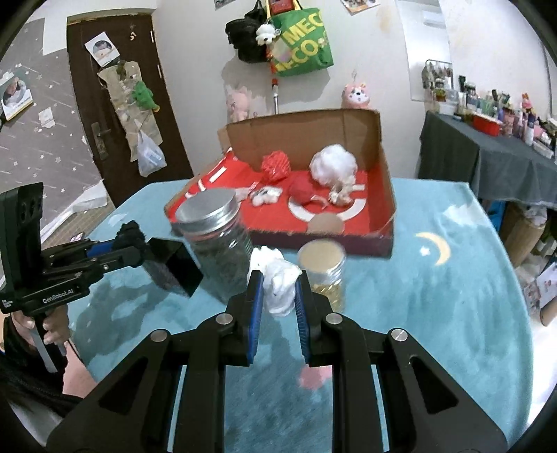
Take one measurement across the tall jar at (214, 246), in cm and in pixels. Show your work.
True span: about 5.2 cm
Endpoints: (195, 256), (247, 230)
Apparent span = sqrt((247 - 195)^2 + (256 - 230)^2) = 58 px
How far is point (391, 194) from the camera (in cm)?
23.1
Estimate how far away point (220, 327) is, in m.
0.07
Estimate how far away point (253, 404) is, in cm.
13.7
